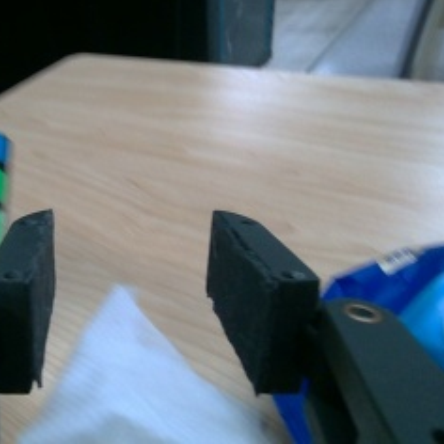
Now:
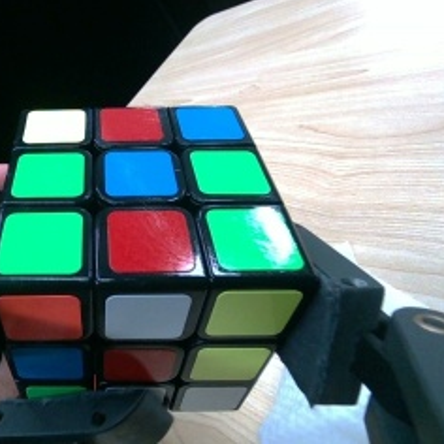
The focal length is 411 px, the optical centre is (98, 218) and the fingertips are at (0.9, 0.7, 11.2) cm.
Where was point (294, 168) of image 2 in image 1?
[112, 212]
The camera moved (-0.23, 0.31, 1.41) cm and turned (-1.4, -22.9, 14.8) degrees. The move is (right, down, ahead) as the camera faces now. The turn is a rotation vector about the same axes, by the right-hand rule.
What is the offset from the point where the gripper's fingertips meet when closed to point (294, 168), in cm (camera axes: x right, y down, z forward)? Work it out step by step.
In image 1: (112, 212)
Lens distortion: small, but the point shifts too little to triangulate reliably
Depth by eye ≈ 28.1 cm
Right of the camera = (x - centre x) × depth / focal length = (294 - 98) × 28.1 / 411 = 13.4 cm
Down from the camera = (y - centre y) × depth / focal length = (168 - 218) × 28.1 / 411 = -3.4 cm
From the fingertips = (right, down, depth) - fingertips = (13.4, -3.4, 28.1) - (0.9, 0.7, 11.2) = (12.5, -4.1, 16.9) cm
Would closing now pinch that exact spot? no
